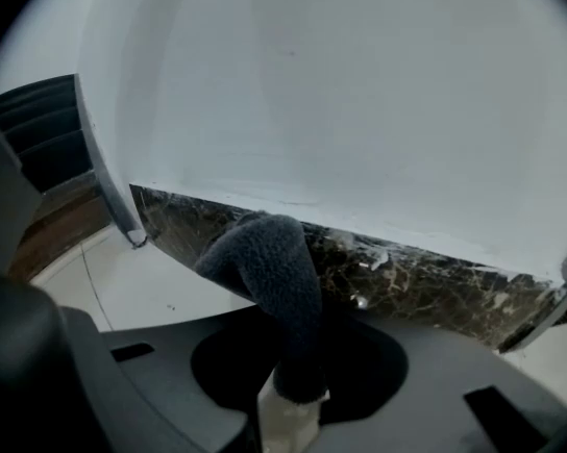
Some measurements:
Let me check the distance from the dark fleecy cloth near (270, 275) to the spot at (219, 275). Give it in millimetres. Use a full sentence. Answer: In the real scene, the dark fleecy cloth near (270, 275) and the spot at (219, 275) are separated by 32 millimeters, point to point.
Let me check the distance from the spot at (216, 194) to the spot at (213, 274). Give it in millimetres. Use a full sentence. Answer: In the real scene, the spot at (216, 194) and the spot at (213, 274) are separated by 83 millimeters, point to point.
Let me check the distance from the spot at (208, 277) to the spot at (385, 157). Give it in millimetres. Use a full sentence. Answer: In the real scene, the spot at (208, 277) and the spot at (385, 157) are separated by 126 millimeters, point to point.
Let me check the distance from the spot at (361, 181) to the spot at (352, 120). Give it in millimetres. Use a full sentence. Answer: In the real scene, the spot at (361, 181) and the spot at (352, 120) are separated by 37 millimeters, point to point.
